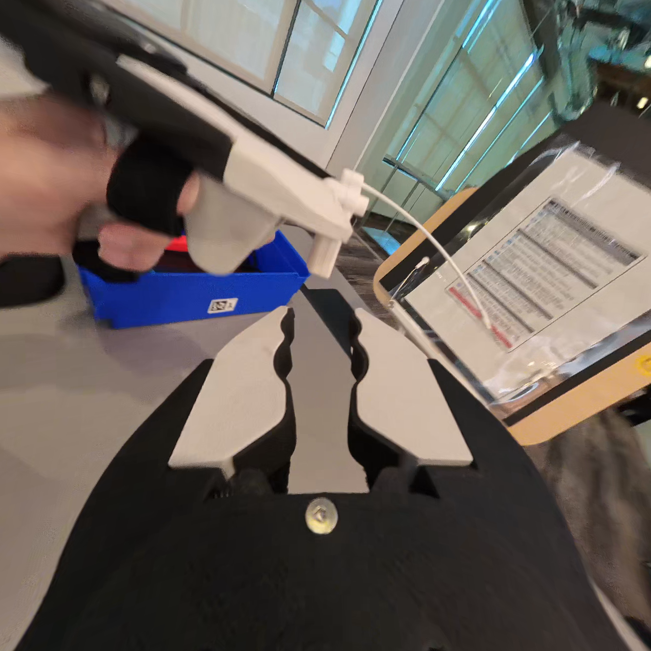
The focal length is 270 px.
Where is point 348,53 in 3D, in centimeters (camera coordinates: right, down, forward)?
(21.7, -261.9, 263.2)

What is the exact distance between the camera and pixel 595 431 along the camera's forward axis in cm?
279.8

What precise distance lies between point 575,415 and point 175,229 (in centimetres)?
45.4

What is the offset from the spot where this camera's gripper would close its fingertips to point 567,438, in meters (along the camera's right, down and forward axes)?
(2.124, 0.996, 2.252)

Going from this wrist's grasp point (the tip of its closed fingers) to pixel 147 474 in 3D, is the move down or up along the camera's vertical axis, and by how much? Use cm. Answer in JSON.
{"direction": "down", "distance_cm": 4.0}

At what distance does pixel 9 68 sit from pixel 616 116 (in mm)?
2904

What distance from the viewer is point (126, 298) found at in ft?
1.01

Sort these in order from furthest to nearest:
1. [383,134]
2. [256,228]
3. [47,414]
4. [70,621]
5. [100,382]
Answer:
[383,134], [100,382], [47,414], [256,228], [70,621]

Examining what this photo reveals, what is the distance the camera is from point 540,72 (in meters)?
4.23

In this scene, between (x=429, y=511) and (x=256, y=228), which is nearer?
(x=429, y=511)

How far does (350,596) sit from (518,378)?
1.352 ft

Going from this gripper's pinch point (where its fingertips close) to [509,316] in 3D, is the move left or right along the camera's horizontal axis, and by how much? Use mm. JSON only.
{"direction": "right", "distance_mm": 256}

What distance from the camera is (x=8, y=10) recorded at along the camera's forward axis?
0.07m

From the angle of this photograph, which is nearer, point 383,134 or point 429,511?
point 429,511

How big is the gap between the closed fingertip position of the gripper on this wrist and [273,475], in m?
0.25

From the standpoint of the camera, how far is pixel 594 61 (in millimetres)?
3418

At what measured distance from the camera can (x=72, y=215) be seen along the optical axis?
0.389ft

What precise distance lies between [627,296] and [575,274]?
2.15 inches

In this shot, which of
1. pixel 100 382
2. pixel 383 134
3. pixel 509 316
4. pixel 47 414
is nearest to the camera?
pixel 47 414

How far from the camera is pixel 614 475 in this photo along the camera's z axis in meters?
2.33

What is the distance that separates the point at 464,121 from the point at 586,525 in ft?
16.66

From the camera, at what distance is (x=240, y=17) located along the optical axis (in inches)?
80.97

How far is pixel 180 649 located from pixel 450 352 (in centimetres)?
42.4

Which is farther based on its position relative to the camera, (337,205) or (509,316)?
(509,316)

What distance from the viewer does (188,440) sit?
6.8 centimetres

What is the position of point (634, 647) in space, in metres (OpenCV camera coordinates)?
(0.449, 0.468, 0.397)

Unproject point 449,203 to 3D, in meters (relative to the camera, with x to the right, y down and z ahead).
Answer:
(0.200, -0.196, 0.441)
